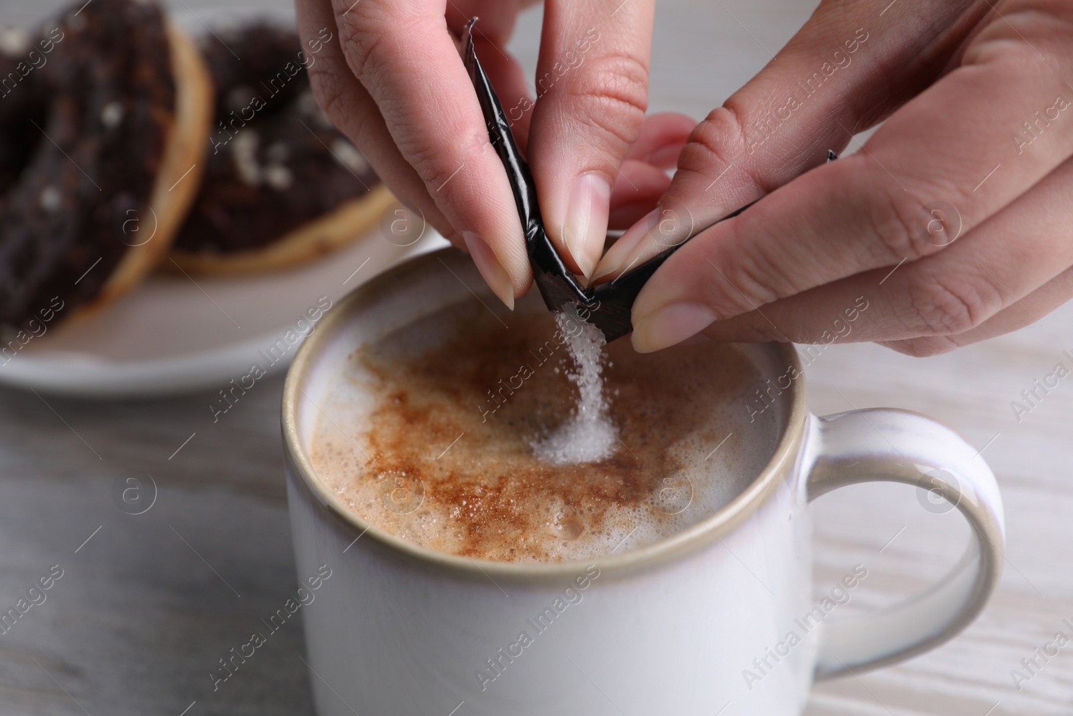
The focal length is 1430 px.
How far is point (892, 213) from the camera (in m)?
0.197
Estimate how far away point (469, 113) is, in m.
0.230
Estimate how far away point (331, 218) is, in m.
0.365
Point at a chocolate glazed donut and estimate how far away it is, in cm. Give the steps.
Position in the image: (273, 163)
Edges: (267, 23), (276, 268)
Size in pixels = √((276 − 267)² + (268 − 23)²) = 245 px
Actual size ≈ 6.3 cm
Depth = focal length × actual size ÷ size in pixels = 1430 × 6.3 ÷ 245 = 36.8 cm
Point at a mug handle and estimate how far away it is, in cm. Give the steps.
Position in the image: (941, 480)
Edges: (907, 411), (911, 656)
Size in pixels = √((911 − 907)² + (656 − 411)²) = 245 px
Actual size ≈ 3.7 cm
Depth = focal length × actual size ÷ size in pixels = 1430 × 3.7 ÷ 245 = 21.6 cm
